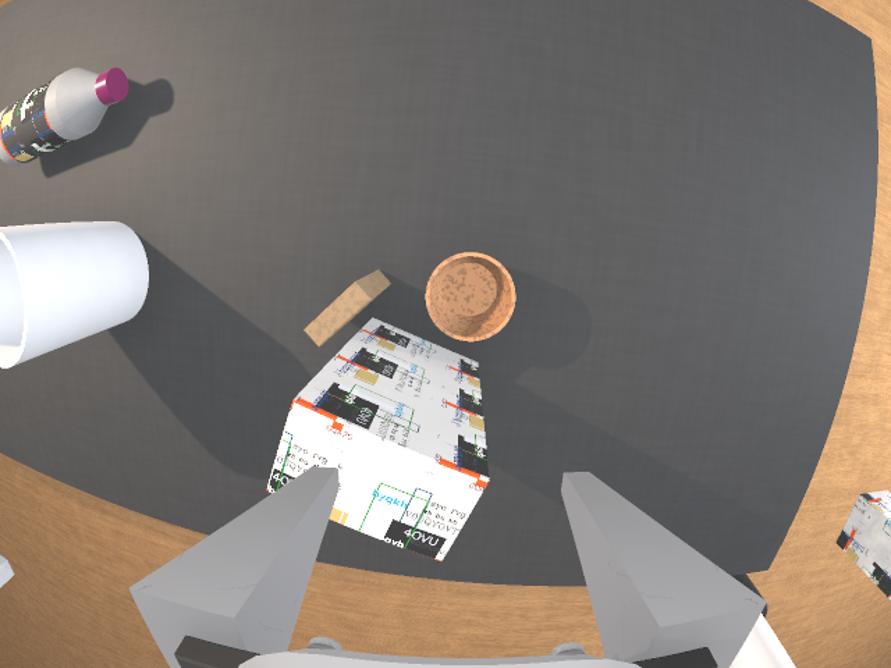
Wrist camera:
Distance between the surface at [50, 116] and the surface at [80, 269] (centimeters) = 14.8
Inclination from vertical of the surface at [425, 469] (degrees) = 90
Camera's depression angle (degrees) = 76
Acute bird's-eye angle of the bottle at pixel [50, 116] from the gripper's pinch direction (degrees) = 5
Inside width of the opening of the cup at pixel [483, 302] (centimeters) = 5.2
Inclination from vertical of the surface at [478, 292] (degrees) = 90
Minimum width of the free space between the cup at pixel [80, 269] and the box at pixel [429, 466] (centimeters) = 19.5
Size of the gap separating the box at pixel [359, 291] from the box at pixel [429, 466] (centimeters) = 0.9
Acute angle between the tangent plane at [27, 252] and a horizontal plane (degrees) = 90
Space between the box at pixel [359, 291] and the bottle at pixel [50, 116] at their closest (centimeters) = 25.6
